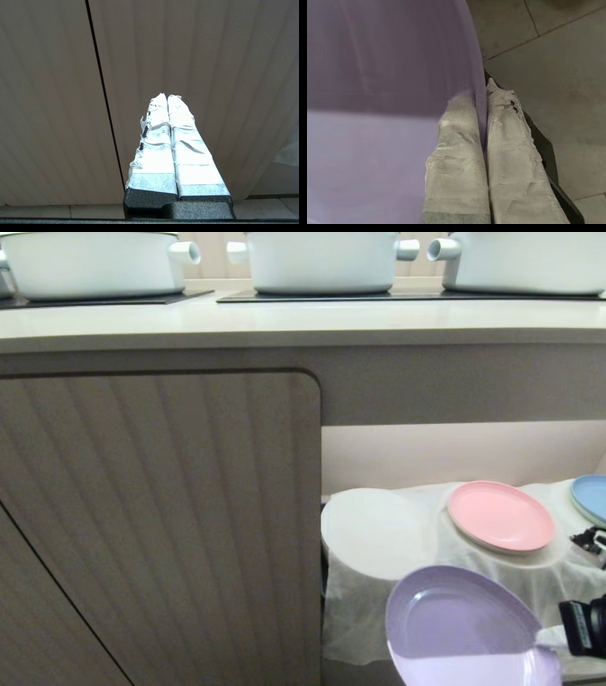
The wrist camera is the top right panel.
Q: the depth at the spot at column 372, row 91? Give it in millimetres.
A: The distance from the camera to the spot at column 372, row 91 is 166 millimetres.
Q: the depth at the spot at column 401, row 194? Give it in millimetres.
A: The distance from the camera to the spot at column 401, row 194 is 174 millimetres.
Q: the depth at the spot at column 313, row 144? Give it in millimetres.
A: The distance from the camera to the spot at column 313, row 144 is 190 millimetres.
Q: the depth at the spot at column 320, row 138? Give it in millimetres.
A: The distance from the camera to the spot at column 320, row 138 is 187 millimetres.
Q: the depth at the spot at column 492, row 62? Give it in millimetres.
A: The distance from the camera to the spot at column 492, row 62 is 691 millimetres.
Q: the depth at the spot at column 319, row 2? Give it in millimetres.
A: The distance from the camera to the spot at column 319, row 2 is 156 millimetres.
